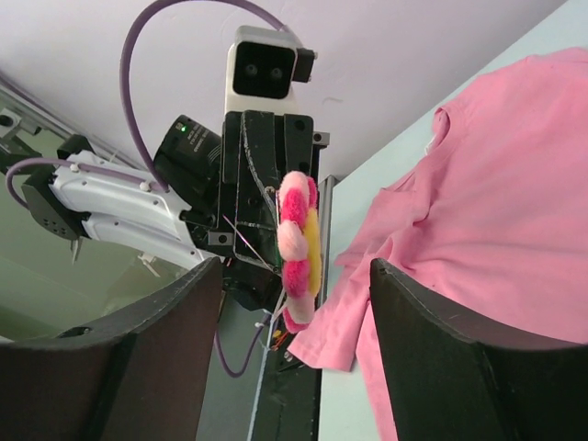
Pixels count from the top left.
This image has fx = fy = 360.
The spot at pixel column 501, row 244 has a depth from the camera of 34 centimetres.
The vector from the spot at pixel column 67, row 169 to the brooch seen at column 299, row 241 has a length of 41 centimetres.
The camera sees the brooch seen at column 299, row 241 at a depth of 13 centimetres.
